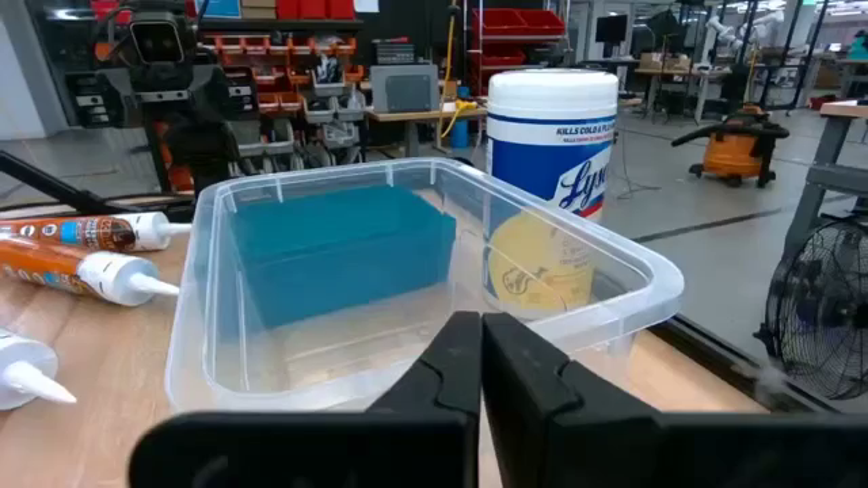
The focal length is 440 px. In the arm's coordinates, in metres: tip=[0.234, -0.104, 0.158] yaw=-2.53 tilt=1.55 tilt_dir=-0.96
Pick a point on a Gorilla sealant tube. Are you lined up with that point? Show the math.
Gorilla sealant tube: at (110, 275)
Spot straight below the gripper: below the picture
Offset right in the picture ≈ -0.323 m
Offset up in the picture ≈ 0.279 m
Picture right, in the arm's axes = (cos(yaw), sin(yaw)) = (cos(-2.53), sin(-2.53)) = (-0.819, -0.574)
Picture up, in the arm's axes = (-sin(yaw), cos(yaw)) = (0.574, -0.819)
Move = offset right × picture right + offset up × picture up = -0.323 × (-0.819, -0.574) + 0.279 × (0.574, -0.819) = (0.425, -0.043) m
Target = tip + move = (0.234, -0.104) + (0.425, -0.043) = (0.659, -0.147) m
Length of the move = √(0.425² + (-0.043)²) = 0.427 m
Lined up (within 0.02 m)? 0.427 ≥ 0.02, so no
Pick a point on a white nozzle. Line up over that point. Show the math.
White nozzle: at (25, 378)
Spot straight below the gripper: below the picture
Offset right in the picture ≈ -0.294 m
Offset up in the picture ≈ 0.148 m
Picture right, in the arm's axes = (cos(yaw), sin(yaw)) = (cos(-2.53), sin(-2.53)) = (-0.819, -0.574)
Picture up, in the arm's axes = (-sin(yaw), cos(yaw)) = (0.574, -0.819)
Move = offset right × picture right + offset up × picture up = -0.294 × (-0.819, -0.574) + 0.148 × (0.574, -0.819) = (0.326, 0.048) m
Target = tip + move = (0.234, -0.104) + (0.326, 0.048) = (0.560, -0.056) m
Length of the move = √(0.326² + 0.048²) = 0.330 m
Lined up before moving (within 0.02 m)? 0.330 ≥ 0.02, so no
